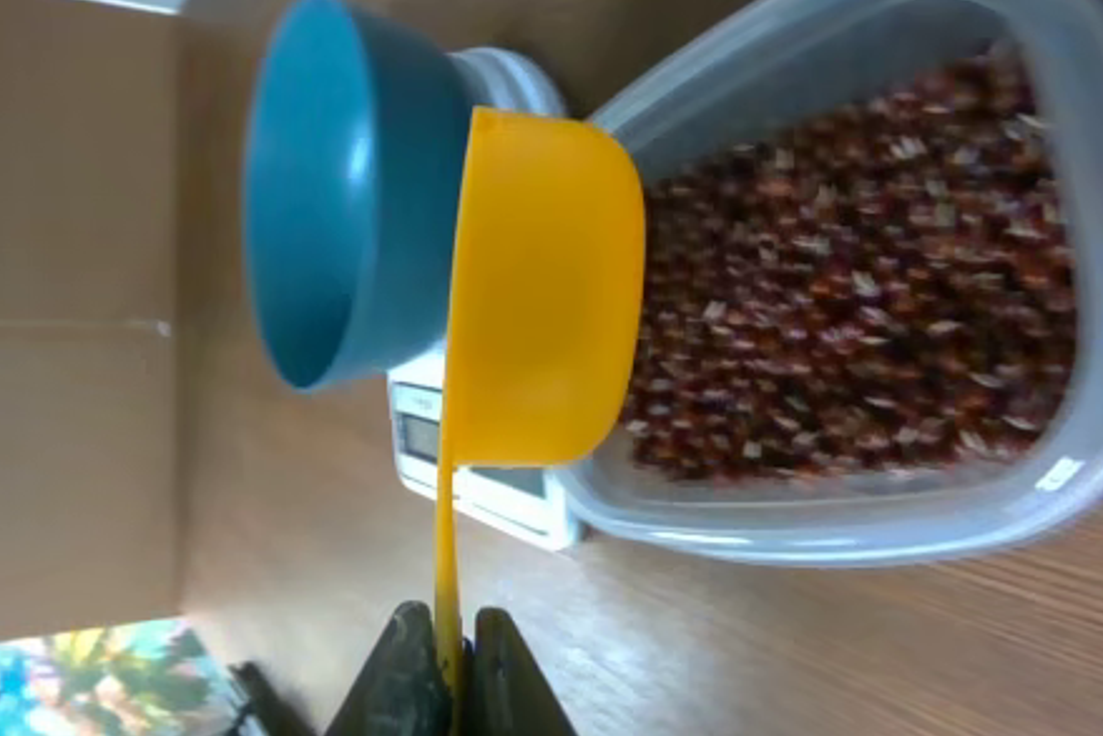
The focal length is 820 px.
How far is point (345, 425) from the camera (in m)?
0.58
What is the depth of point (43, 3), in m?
1.02
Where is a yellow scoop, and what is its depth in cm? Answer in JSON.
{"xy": [548, 270], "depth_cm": 12.8}
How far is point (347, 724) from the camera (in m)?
0.07
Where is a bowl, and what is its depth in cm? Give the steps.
Location: (398, 96)
Edges: (328, 386), (372, 16)
Size in the image = √((372 - 328)² + (386 - 16)²) = 373 px
Physical size ≈ 14.2 cm
Depth = focal length · physical size / size in the image = 820 · 14.2 / 373 = 31.2 cm
